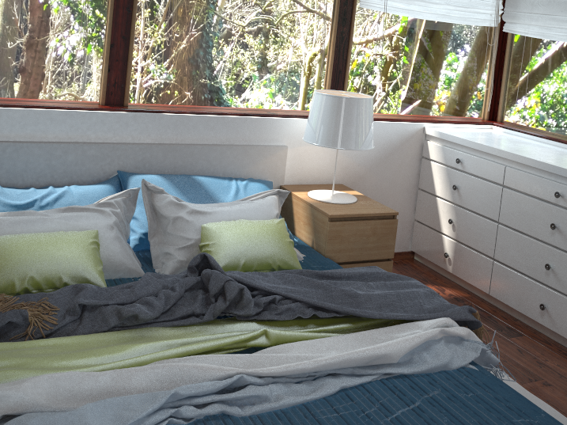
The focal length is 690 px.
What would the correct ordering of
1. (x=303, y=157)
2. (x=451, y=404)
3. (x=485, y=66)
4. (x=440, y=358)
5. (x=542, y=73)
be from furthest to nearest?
1. (x=485, y=66)
2. (x=542, y=73)
3. (x=303, y=157)
4. (x=440, y=358)
5. (x=451, y=404)

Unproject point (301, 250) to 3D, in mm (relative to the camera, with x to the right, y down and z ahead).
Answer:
(96, 188, 3674)

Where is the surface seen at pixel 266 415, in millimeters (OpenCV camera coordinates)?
(-46, 583, 2209)

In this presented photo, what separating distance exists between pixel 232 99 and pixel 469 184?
1.49 m

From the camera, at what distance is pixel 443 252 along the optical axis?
4371 mm

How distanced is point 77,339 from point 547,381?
2.06 meters

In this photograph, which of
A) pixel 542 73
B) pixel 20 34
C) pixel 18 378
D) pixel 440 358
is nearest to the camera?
pixel 18 378

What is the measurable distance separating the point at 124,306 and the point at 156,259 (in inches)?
28.8

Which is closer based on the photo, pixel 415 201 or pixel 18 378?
pixel 18 378

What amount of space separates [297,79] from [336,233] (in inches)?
41.4

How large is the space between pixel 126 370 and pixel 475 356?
1241 millimetres

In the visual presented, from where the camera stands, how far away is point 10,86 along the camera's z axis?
11.3 ft

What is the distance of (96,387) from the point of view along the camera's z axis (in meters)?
2.16

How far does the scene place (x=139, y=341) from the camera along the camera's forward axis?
2.41 meters

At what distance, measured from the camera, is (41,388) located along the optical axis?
2.07 m

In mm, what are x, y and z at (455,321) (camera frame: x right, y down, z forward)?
(656, 407, 2745)

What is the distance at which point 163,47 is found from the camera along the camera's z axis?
372 cm

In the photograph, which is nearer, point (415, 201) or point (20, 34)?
point (20, 34)

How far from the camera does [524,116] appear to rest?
182 inches

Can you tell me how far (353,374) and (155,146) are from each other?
5.76 ft

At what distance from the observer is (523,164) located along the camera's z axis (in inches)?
147

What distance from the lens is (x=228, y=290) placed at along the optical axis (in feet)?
8.48

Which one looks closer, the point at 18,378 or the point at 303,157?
the point at 18,378
